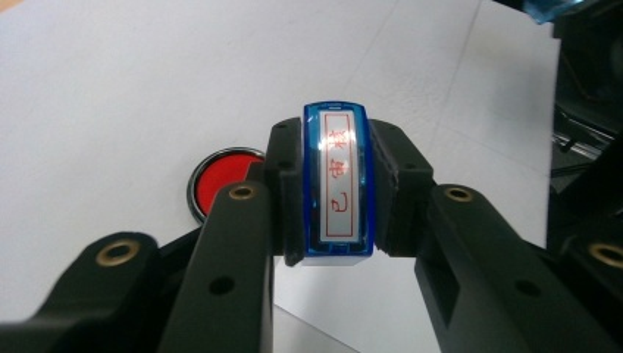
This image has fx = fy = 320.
What's the distance to the point at (288, 203) from the camera position? Answer: 8.4 cm.
From where the camera stands, is the point at (22, 296) or the point at (199, 43) closer? Answer: The point at (22, 296).
what depth is the point at (523, 231) at Answer: 25.0 cm.
The point at (100, 165) is how far from the camera? Answer: 22.4 cm.
The point at (331, 77) vs the point at (72, 115), which is nearer the lens? Answer: The point at (72, 115).
Q: distance between the point at (288, 203) and the point at (523, 231)? Answer: 24.3 cm.
